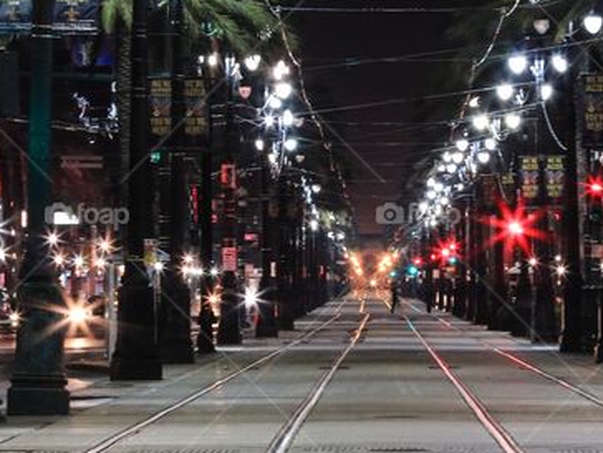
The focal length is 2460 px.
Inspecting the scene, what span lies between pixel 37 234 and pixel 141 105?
40.7 ft

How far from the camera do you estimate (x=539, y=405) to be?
36844 millimetres

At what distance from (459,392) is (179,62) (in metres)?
23.5

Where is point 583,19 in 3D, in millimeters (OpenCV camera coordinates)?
(6777, -4971, 58979)

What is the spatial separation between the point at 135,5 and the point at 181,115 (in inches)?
360

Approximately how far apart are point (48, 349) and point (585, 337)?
33.6 meters

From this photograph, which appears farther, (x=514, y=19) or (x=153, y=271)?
(x=514, y=19)

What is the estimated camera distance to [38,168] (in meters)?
34.2

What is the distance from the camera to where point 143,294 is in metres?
47.1

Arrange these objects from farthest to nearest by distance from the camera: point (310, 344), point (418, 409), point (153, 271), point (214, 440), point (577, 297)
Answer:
1. point (310, 344)
2. point (577, 297)
3. point (153, 271)
4. point (418, 409)
5. point (214, 440)

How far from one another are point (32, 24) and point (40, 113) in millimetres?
1257

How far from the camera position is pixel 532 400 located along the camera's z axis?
38.5m

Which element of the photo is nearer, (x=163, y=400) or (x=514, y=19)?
(x=163, y=400)

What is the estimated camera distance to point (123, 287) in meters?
47.2

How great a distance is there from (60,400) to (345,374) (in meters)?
15.7

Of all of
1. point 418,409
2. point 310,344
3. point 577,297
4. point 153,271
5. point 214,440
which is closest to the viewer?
point 214,440

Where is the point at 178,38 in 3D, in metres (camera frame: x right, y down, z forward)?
(-3.00, -4.55, 60.12)

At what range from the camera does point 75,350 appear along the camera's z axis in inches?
2619

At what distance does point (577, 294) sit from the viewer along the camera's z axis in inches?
2582

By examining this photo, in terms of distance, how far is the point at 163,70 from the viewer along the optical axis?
6279cm

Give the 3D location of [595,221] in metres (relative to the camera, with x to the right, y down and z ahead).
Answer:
(8.37, -0.14, 69.88)

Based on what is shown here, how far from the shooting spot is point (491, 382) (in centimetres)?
4594

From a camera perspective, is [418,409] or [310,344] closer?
[418,409]
